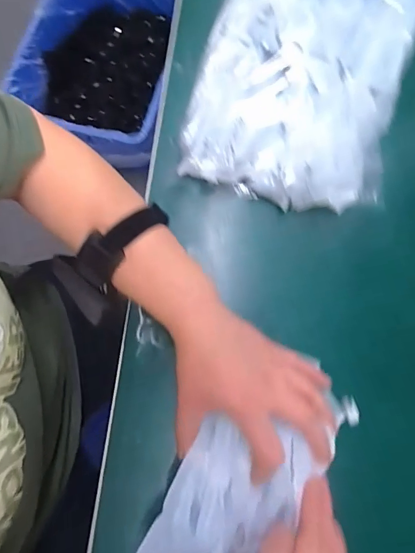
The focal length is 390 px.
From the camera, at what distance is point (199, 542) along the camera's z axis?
0.344 m

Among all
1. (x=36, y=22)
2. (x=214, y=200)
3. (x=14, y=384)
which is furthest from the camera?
(x=36, y=22)

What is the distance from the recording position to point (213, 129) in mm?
365

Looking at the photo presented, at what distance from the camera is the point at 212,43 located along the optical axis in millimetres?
378

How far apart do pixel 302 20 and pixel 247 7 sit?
61 millimetres

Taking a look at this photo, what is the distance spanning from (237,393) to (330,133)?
0.798 feet

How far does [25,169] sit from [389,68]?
0.365 meters

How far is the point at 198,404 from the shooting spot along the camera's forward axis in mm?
325

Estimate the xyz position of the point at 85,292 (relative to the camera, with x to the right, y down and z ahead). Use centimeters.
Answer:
(-10.9, 1.0, 35.8)

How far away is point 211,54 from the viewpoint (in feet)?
1.225

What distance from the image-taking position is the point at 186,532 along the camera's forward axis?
0.346 metres

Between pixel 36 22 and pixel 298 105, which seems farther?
pixel 36 22

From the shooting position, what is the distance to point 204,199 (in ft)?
1.324

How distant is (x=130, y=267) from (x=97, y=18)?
3.614 ft

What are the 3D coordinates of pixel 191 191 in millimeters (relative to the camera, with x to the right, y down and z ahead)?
(-17, -93, 400)

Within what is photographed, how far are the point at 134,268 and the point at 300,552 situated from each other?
23.6cm

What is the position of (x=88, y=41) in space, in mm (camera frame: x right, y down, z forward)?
(-351, -698, 1038)

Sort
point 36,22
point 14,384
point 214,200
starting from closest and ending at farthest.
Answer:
point 14,384, point 214,200, point 36,22

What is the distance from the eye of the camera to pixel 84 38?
3.404 feet

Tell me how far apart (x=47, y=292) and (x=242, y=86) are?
0.336m

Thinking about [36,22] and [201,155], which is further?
[36,22]

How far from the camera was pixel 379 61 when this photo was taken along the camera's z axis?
14.24 inches

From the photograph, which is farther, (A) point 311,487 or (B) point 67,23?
(B) point 67,23
